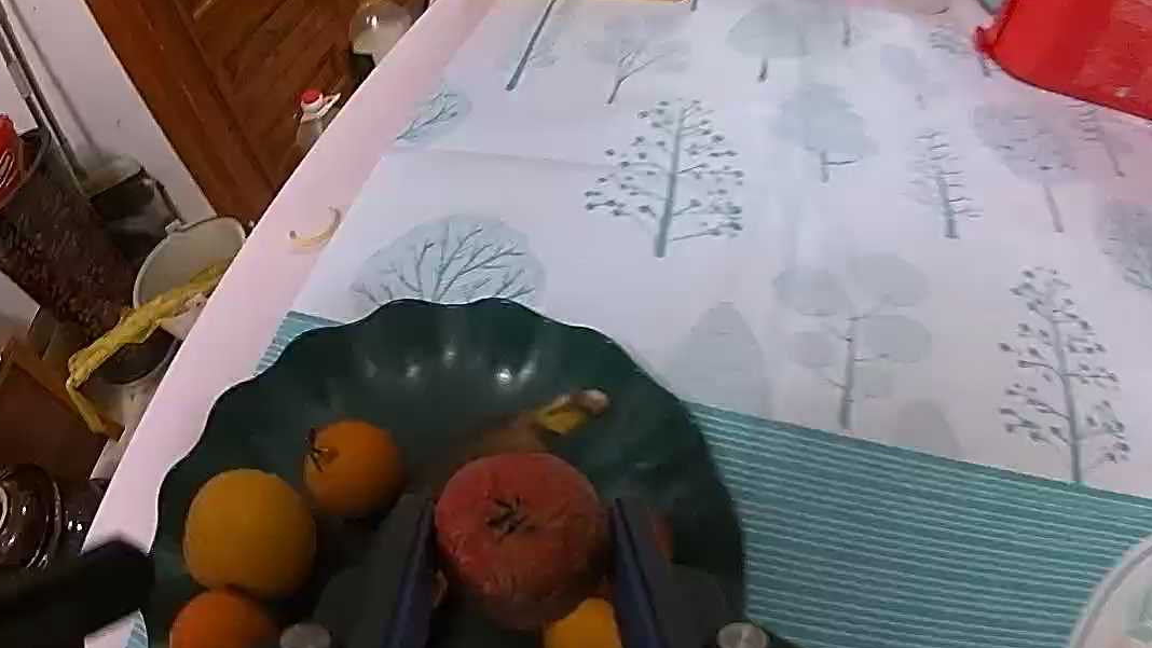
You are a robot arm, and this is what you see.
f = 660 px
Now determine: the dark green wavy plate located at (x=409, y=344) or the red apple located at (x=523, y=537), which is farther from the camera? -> the dark green wavy plate
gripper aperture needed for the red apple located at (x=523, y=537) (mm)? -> approx. 31 mm
